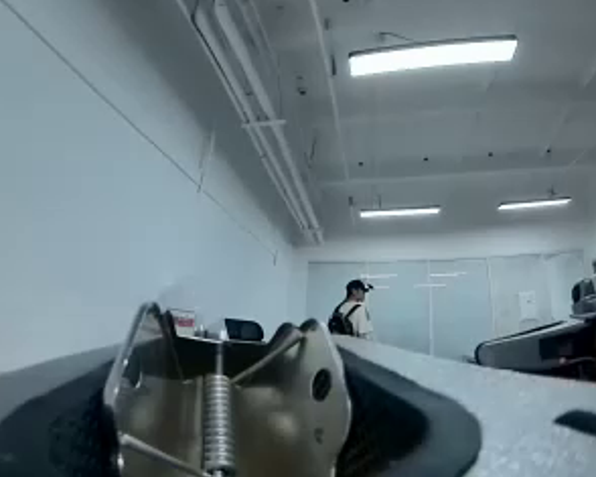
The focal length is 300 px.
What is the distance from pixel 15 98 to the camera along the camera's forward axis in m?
0.823

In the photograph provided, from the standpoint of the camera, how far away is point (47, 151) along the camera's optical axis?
3.352 feet

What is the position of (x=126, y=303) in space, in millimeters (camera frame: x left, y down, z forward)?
(964, 404, 1590)

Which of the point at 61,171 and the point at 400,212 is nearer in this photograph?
the point at 61,171

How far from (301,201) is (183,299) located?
2.564 meters

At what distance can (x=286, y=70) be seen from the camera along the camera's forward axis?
3097 mm

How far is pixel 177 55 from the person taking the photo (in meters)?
2.020

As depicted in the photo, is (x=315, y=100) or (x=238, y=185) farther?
(x=315, y=100)

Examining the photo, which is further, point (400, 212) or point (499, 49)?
point (400, 212)

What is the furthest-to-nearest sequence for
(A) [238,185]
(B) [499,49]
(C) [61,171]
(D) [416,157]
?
(D) [416,157]
(A) [238,185]
(B) [499,49]
(C) [61,171]

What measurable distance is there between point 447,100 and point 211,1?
10.366 feet

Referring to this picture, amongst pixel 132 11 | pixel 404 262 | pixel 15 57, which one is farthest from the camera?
pixel 404 262

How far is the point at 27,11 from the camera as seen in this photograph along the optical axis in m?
0.775

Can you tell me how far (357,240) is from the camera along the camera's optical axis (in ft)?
19.357

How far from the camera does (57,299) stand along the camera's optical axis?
3.685ft

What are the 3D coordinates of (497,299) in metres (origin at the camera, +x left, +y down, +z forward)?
(-3.498, 1.121, 5.171)

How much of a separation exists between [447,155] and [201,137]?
13.168 feet

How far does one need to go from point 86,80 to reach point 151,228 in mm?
980

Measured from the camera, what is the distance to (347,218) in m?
6.031

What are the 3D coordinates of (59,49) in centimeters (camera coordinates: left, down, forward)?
(110.1, -88.0, 99.2)

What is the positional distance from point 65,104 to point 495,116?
475.4 cm

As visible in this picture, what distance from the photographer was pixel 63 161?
3.662 ft

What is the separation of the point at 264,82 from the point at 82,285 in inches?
76.75
